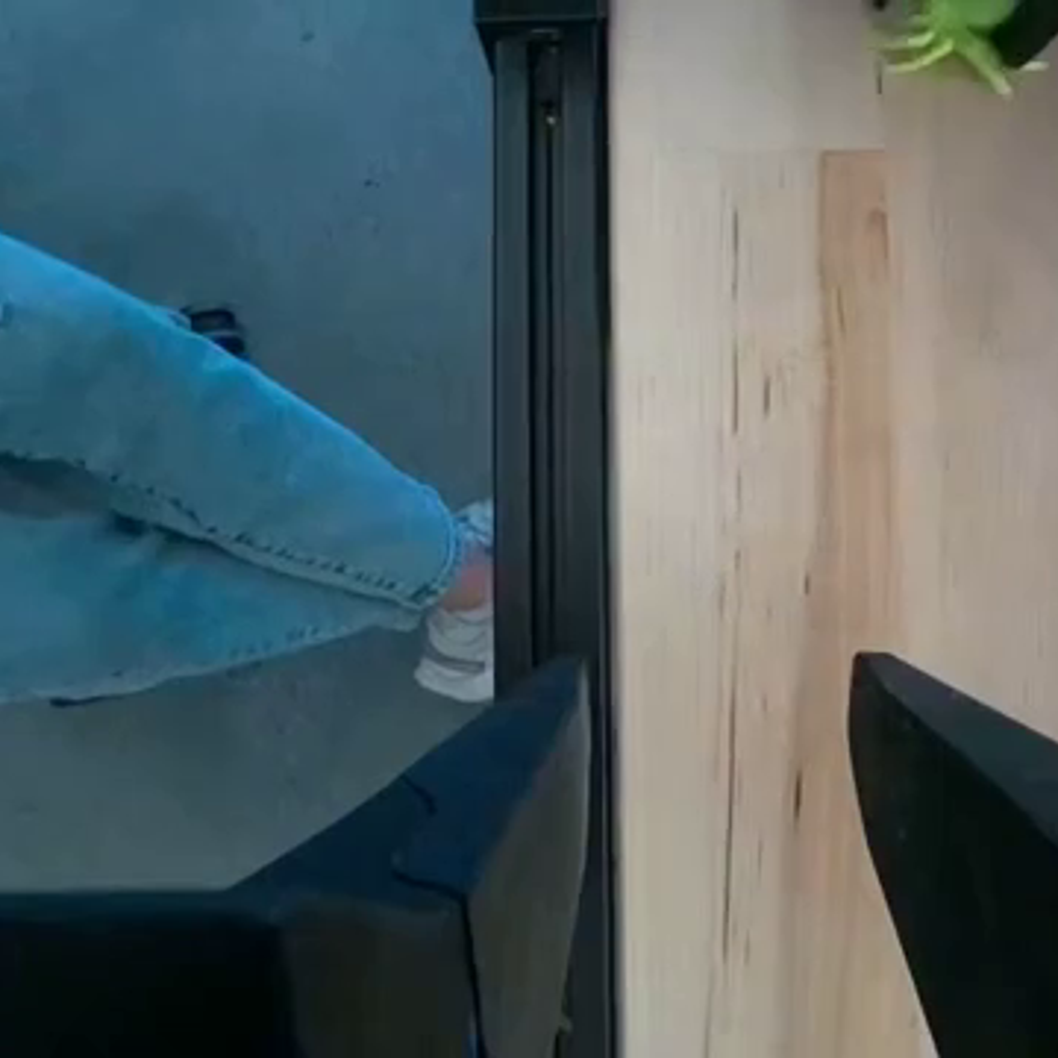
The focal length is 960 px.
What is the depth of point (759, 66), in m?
0.181
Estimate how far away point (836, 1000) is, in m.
0.167
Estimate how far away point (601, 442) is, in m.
0.175
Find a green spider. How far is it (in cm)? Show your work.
Location: (915, 48)
Opposite edges: (889, 40), (994, 47)
Size in the image = sqrt((994 - 889)^2 + (47 - 40)^2) = 105 px
Real size: about 2.0 cm
Depth = focal length * real size / size in the image = 960 * 2.0 / 105 = 18.3 cm
